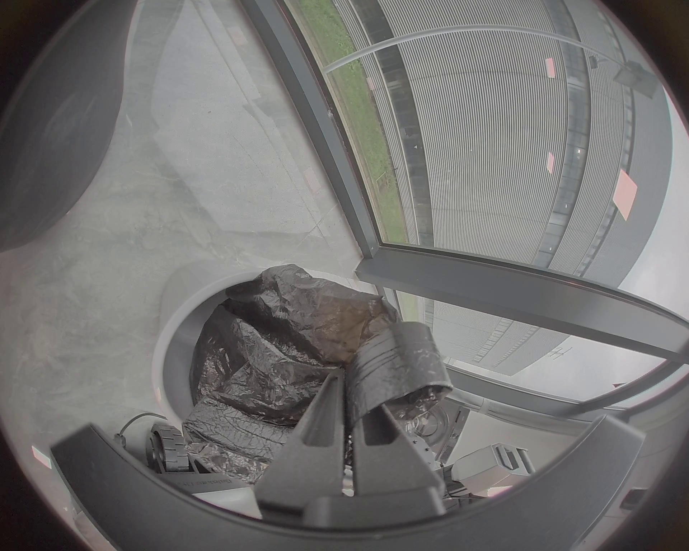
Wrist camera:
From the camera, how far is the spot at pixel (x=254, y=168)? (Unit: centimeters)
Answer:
Around 34.3 cm
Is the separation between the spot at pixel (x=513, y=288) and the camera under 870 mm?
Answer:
Yes
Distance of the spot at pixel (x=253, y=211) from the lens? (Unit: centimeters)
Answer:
Around 37.0 cm
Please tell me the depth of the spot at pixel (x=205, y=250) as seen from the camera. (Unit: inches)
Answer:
Around 12.0 in
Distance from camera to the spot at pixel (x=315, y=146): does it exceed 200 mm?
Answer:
Yes
